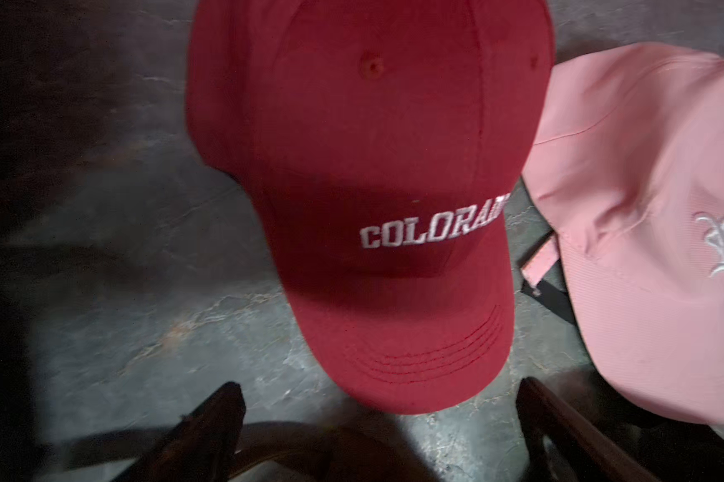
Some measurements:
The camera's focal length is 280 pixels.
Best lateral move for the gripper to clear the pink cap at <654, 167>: left.
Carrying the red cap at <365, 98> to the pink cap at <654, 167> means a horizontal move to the right in the frame.
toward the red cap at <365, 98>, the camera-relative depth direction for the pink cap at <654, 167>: closer
